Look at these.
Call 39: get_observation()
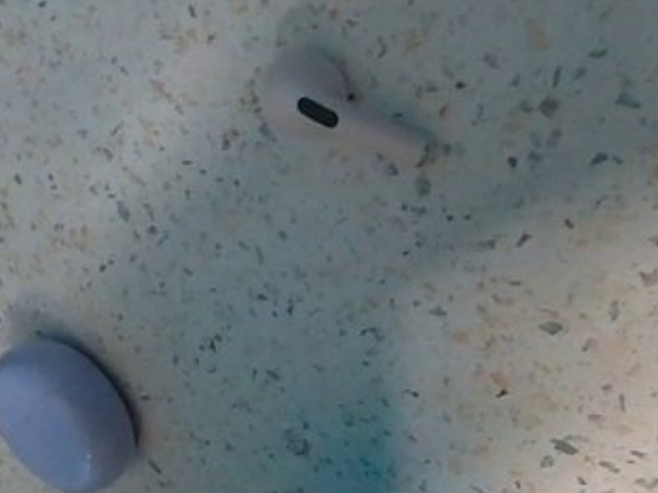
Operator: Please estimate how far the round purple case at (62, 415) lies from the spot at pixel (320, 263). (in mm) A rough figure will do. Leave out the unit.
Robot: 98
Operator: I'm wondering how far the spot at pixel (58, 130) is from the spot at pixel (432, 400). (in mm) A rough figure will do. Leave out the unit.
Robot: 113
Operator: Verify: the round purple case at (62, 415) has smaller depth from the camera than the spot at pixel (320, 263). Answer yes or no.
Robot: no
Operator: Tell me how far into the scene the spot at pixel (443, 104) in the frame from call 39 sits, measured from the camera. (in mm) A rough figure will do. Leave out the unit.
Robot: 145
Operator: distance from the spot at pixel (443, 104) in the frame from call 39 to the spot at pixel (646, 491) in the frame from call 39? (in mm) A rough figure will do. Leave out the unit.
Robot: 82
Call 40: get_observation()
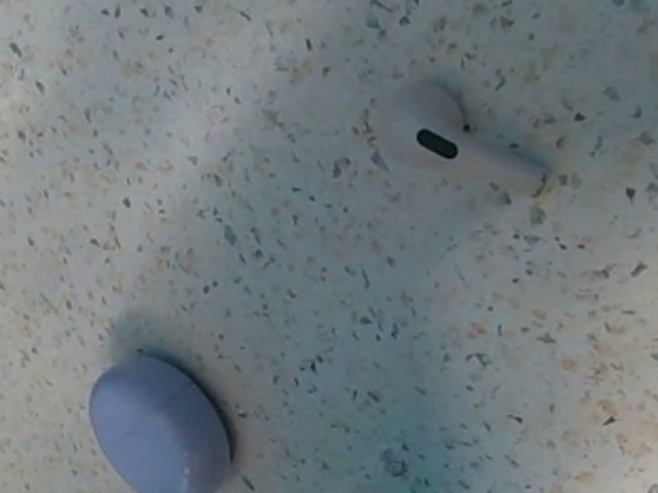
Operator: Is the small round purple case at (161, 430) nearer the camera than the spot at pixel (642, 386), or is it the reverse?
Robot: spot at pixel (642, 386)
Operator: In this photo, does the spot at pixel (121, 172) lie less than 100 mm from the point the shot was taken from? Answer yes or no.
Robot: no
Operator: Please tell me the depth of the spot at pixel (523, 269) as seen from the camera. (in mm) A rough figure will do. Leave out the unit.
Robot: 161
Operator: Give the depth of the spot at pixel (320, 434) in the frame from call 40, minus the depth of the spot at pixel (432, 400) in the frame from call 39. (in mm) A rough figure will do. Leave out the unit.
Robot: 47
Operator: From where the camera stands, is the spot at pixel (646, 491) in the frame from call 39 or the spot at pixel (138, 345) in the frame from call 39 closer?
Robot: spot at pixel (646, 491) in the frame from call 39
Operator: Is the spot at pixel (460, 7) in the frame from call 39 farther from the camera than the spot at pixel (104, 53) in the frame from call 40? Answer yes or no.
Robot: no
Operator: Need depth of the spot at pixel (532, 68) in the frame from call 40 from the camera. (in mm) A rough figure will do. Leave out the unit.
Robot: 145
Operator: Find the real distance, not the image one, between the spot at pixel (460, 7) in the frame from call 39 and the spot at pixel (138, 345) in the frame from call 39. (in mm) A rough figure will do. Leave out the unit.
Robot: 133
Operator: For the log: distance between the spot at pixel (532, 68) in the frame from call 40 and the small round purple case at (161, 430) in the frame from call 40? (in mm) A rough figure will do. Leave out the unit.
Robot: 147
